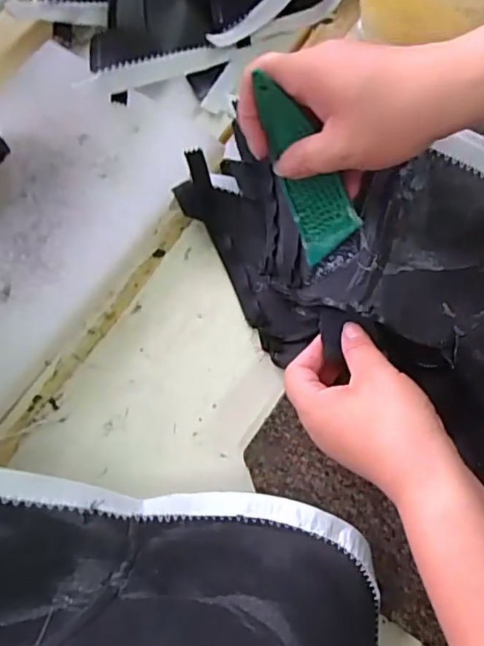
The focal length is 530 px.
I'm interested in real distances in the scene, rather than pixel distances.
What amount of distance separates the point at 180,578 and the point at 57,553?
0.074 meters

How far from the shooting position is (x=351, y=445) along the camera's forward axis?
28.0cm

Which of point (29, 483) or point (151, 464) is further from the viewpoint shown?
point (151, 464)

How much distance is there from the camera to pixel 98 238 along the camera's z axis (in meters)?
0.458

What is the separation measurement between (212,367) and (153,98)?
0.799 feet

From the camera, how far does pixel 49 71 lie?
0.525m

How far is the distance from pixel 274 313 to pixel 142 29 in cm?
25.8

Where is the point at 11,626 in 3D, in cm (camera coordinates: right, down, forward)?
(-12.5, 17.1, 30.9)

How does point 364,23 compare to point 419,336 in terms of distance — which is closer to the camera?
point 419,336

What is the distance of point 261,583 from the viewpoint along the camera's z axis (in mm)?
332

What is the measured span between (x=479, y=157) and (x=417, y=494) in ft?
0.746

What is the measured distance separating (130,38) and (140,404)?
295mm

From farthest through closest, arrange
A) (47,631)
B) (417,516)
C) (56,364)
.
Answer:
(56,364)
(47,631)
(417,516)

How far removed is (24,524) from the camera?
0.319 metres

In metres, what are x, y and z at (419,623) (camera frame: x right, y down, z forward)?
(0.121, 0.205, 0.330)

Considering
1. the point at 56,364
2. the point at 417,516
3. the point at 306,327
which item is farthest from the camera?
the point at 56,364

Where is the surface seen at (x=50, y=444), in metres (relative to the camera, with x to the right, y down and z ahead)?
(-0.140, 0.094, 0.424)

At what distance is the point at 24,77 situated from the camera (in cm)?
52.8

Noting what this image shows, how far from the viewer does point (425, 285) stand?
33.9 centimetres

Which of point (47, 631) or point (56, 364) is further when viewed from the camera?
point (56, 364)

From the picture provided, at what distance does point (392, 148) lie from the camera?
281 mm

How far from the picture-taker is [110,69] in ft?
1.507

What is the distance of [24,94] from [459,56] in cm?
40.1
